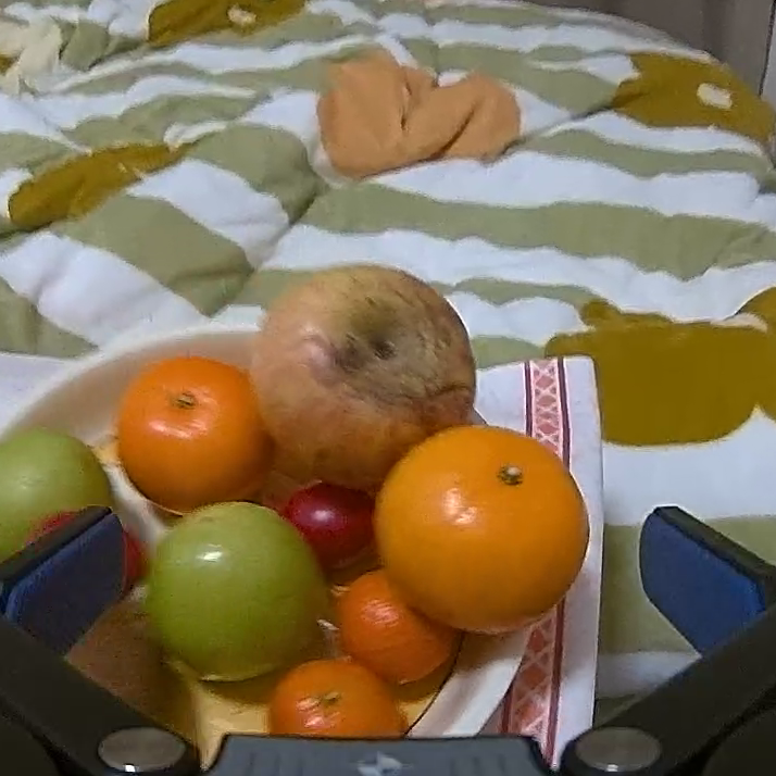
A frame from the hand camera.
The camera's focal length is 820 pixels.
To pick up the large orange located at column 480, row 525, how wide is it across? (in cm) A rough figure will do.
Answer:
6 cm
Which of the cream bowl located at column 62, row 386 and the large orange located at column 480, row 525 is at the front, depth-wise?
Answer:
Pretty sure it's the large orange.
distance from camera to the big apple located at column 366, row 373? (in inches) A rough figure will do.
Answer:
9 in from the camera.
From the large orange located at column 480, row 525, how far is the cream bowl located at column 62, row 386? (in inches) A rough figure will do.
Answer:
Estimated: 7 in.
